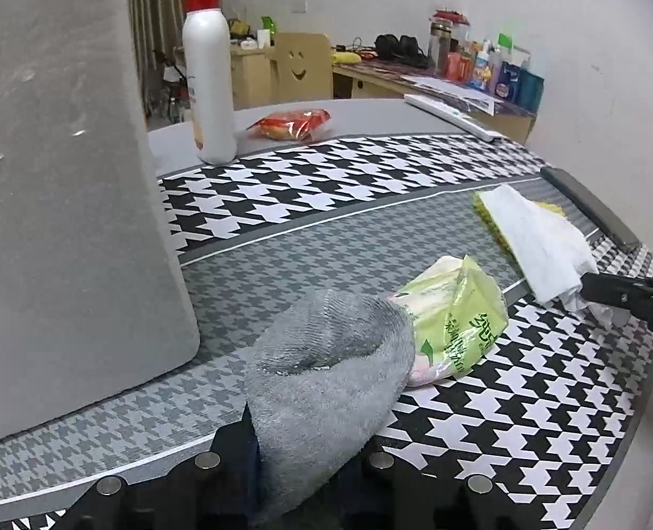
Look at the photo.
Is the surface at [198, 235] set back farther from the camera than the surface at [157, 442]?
yes
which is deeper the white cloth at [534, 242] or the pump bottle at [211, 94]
pump bottle
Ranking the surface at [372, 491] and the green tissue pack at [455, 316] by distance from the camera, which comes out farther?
green tissue pack at [455, 316]
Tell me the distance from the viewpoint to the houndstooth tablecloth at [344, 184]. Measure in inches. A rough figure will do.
10
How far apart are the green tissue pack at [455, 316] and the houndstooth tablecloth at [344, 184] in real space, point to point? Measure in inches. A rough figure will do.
6
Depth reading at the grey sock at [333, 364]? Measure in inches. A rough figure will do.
4
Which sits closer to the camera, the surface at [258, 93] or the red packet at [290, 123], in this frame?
red packet at [290, 123]
